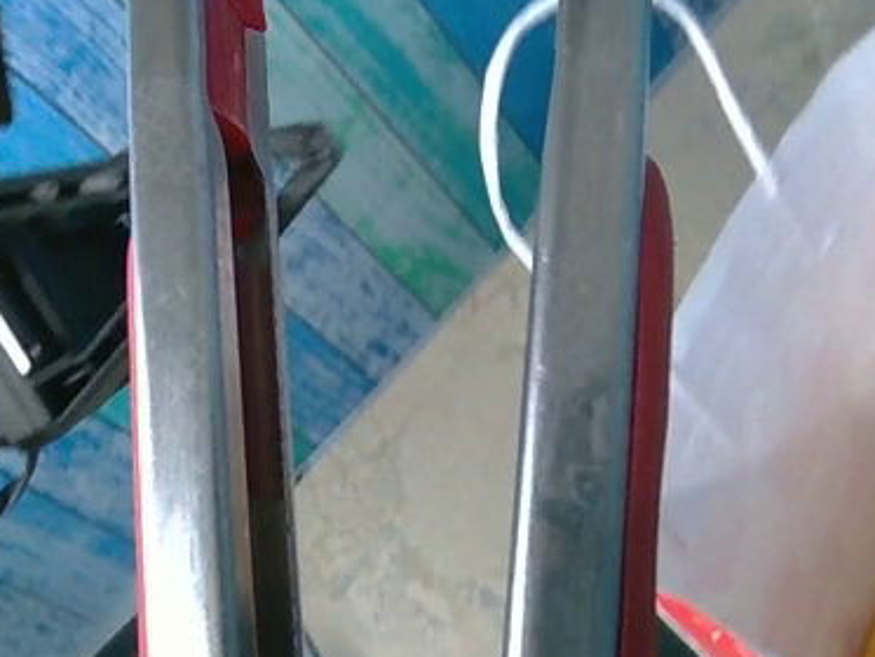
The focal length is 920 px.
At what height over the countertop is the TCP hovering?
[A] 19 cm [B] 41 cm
[B]
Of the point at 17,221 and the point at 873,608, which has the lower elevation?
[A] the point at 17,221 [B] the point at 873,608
[B]
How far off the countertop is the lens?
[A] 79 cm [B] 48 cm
[B]
